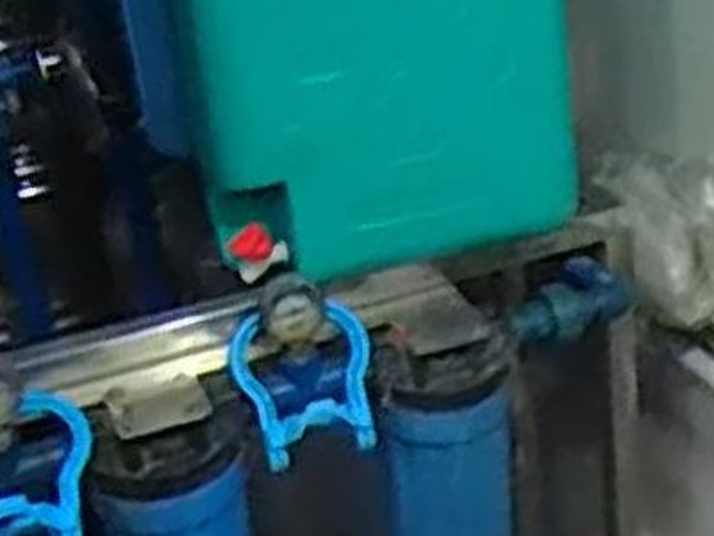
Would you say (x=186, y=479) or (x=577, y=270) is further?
(x=577, y=270)

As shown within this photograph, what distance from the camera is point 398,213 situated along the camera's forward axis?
3.785 feet

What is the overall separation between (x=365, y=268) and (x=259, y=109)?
0.574ft

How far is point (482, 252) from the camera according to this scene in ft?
4.04

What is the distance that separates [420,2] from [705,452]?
0.59 m

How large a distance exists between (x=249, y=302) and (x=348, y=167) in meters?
0.14

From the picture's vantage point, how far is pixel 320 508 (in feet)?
5.13

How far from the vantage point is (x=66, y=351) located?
1209 mm

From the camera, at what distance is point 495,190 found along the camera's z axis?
46.29 inches

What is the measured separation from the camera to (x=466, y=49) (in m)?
1.11

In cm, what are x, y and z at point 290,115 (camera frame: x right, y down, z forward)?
(-5.5, -12.5, 110.0)

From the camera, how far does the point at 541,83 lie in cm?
114.5

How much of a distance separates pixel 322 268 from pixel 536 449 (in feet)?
2.04

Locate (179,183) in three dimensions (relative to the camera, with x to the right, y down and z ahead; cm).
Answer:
(-20.4, -9.9, 156.6)

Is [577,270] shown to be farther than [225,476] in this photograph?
Yes

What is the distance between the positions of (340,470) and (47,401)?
52.9 cm

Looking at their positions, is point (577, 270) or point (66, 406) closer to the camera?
point (66, 406)

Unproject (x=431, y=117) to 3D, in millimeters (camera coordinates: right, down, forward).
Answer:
(63, -128, 1130)

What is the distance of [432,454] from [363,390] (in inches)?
3.49

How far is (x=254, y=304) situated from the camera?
1.11 metres

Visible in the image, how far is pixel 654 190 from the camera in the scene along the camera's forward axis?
126.5 centimetres
